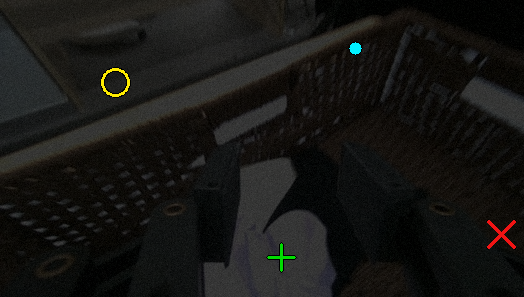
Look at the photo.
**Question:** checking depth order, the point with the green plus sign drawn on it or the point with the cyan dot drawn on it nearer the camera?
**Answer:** The point with the green plus sign drawn on it is closest.

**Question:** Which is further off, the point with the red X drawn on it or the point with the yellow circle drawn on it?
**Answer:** The point with the yellow circle drawn on it is more distant.

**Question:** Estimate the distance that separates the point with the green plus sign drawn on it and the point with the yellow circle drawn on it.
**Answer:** Roughly 152.3 cm.

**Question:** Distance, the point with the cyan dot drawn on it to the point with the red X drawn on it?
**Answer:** That's roughly 21.3 cm.

